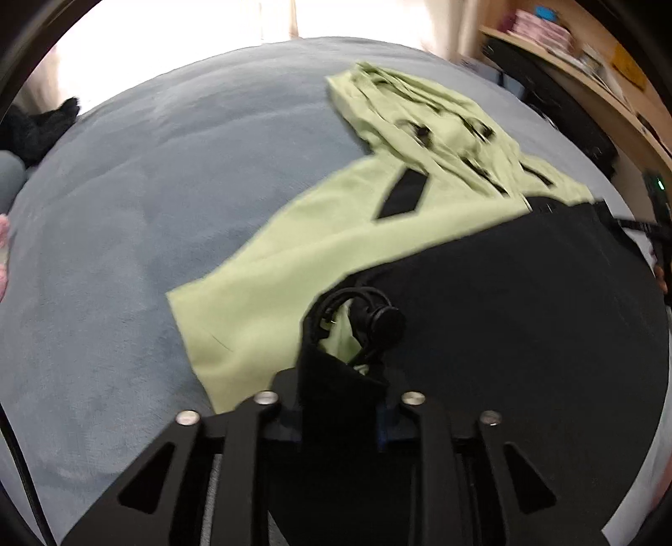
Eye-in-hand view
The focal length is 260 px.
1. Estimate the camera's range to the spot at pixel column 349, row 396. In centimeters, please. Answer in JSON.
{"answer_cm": 8.2}
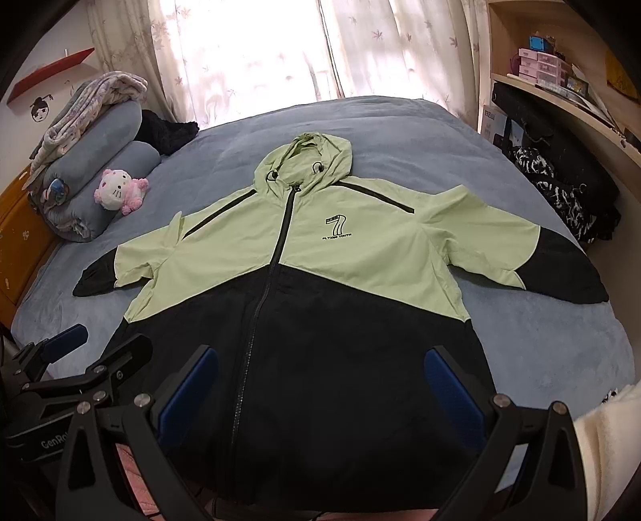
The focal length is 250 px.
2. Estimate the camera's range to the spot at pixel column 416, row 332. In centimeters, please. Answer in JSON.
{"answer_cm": 27.3}
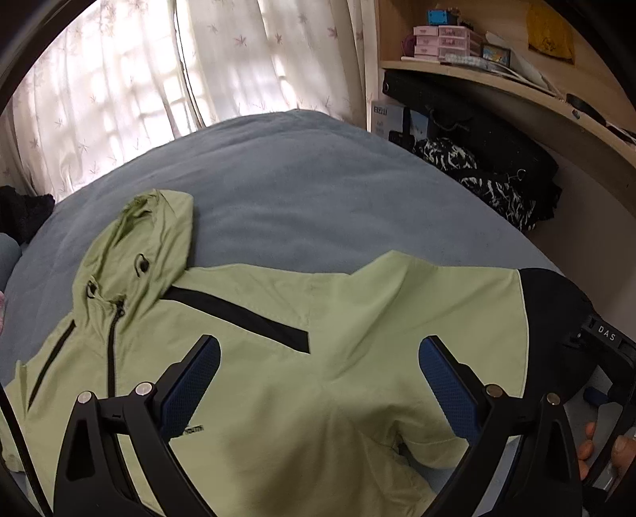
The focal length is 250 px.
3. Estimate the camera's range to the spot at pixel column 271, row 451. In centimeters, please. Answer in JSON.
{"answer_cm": 14.9}
